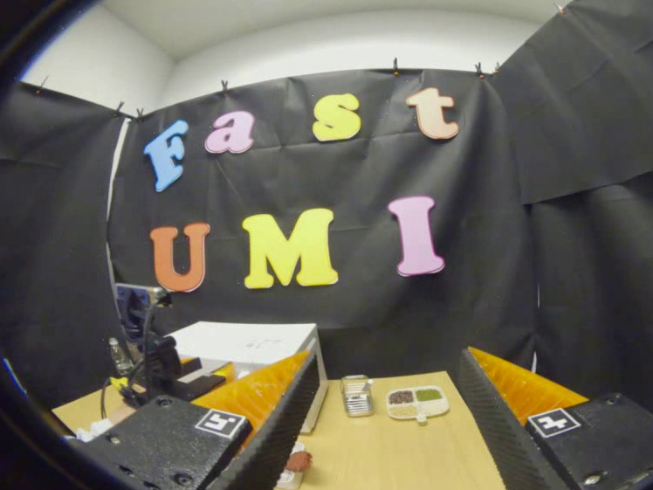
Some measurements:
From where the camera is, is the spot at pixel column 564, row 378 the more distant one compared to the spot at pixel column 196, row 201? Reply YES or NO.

NO.

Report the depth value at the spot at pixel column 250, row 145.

It's about 107.9 cm away.

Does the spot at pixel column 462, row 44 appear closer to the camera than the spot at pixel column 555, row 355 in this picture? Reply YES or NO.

NO.

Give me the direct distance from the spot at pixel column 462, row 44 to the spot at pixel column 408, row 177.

Close to 101.2 cm.

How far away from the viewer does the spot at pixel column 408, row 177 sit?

Maybe 96.6 cm.

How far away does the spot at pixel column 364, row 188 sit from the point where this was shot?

The spot at pixel column 364, row 188 sits about 100.0 cm away.

